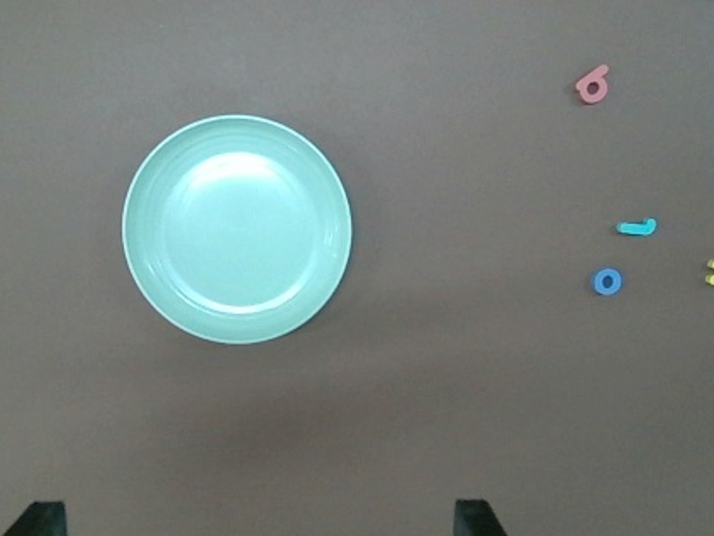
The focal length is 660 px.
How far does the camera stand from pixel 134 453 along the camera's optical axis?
1.972 feet

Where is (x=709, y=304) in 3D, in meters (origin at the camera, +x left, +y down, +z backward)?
(-0.327, 0.034, -0.636)

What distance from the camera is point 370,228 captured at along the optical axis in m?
0.596

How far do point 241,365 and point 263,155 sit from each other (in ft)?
0.631

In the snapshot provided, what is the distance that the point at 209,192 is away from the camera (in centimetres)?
57.3

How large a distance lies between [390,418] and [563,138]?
0.981 feet

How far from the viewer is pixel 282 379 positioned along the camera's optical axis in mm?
606

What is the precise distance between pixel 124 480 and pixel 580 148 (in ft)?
1.706

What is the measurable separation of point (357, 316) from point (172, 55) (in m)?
0.283

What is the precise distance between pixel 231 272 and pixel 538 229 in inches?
11.04

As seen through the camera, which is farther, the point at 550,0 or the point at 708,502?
the point at 708,502

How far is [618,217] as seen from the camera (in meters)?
0.616

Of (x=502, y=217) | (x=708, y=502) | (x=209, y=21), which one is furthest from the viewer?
(x=708, y=502)

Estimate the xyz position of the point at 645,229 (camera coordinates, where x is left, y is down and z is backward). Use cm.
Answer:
(-26.0, -3.5, -61.5)

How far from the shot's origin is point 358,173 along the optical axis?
0.588 metres

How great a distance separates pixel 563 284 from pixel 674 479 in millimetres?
224

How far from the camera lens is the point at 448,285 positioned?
60.9cm

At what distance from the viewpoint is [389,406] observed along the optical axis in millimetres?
619

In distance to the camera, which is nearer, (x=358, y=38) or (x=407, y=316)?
(x=358, y=38)

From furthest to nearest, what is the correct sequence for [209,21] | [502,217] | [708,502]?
1. [708,502]
2. [502,217]
3. [209,21]

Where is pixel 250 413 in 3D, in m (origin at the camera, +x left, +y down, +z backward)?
(0.100, 0.135, -0.607)

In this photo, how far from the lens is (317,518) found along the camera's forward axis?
627 millimetres

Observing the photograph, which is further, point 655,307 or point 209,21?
point 655,307
